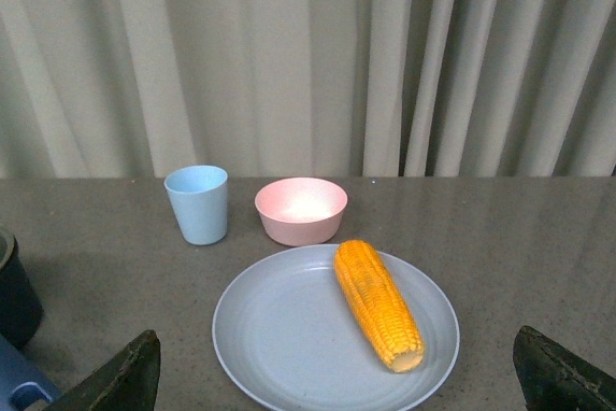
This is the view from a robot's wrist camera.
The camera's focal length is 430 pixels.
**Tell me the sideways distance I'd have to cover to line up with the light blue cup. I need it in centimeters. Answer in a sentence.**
Seen from the wrist camera, the light blue cup is offset from the fingertips by 12.7 cm to the left.

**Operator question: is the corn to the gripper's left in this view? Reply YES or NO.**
NO

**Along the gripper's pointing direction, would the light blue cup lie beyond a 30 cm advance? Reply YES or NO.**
YES

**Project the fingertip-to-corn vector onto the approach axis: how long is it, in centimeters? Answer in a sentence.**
The forward distance from the fingertips along the approach axis to the corn is 23.1 cm.

